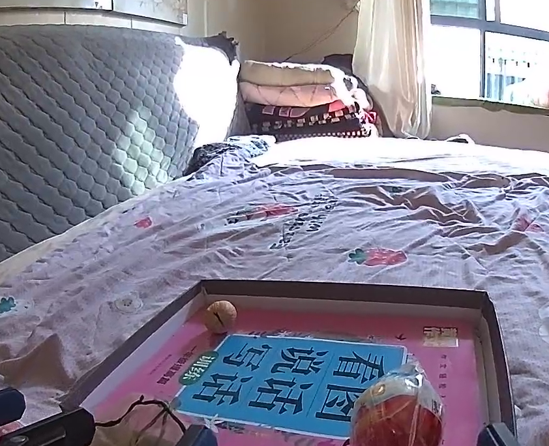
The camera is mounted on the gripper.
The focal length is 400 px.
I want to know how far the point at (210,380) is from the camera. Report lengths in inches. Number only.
11.9

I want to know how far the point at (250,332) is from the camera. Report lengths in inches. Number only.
14.5

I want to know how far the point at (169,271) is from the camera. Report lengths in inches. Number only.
20.0

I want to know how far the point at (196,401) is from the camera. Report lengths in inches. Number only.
10.9

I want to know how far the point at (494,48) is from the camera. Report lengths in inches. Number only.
114.6

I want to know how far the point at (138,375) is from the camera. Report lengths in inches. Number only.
12.5

